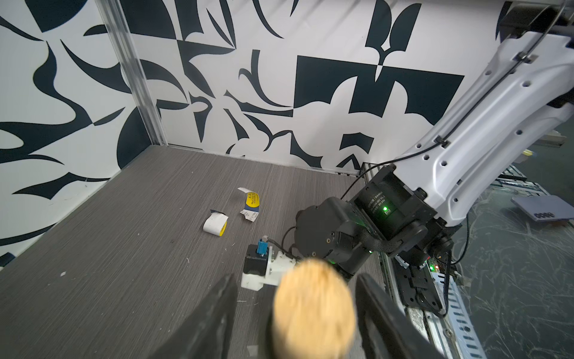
<question>What's farther from the viewpoint: the point at (154, 117) or the point at (496, 325)?</question>
<answer>The point at (154, 117)</answer>
<question>Estimate how far from the lens the point at (424, 290) is. A rough figure will do. Spell it out.</question>
<answer>Thirty-nine centimetres</answer>
<question>How far is the point at (424, 290) to the point at (496, 325)? A rough figure will do. Spell it out.</question>
<answer>Twelve centimetres</answer>
